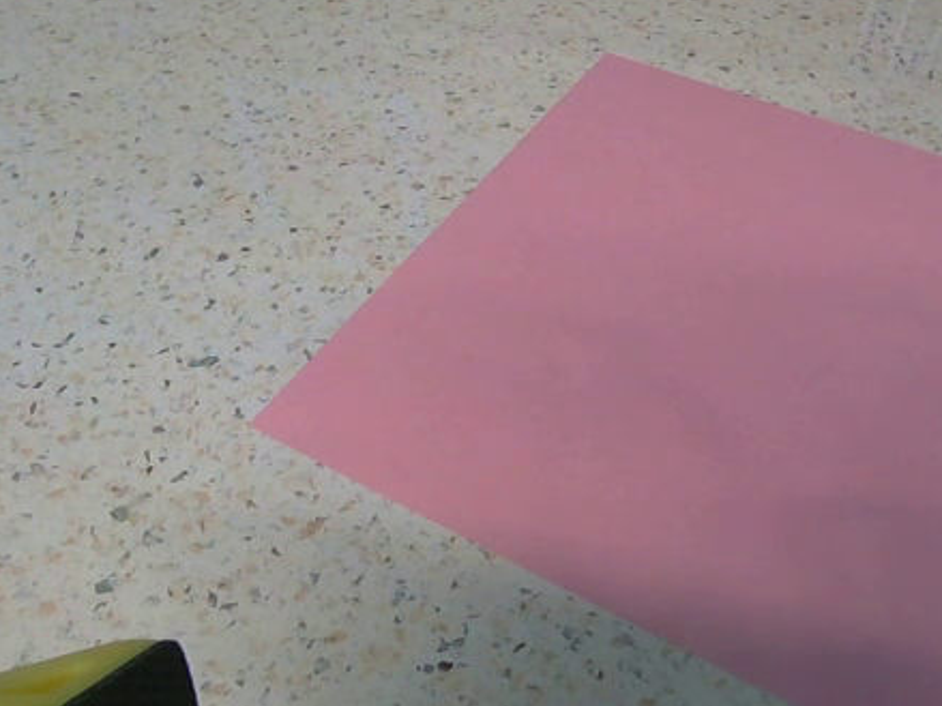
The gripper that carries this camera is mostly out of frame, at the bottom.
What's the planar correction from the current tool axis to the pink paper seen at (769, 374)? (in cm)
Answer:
right: 4.6, then down: 2.4
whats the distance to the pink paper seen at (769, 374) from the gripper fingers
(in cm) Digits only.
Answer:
13.6
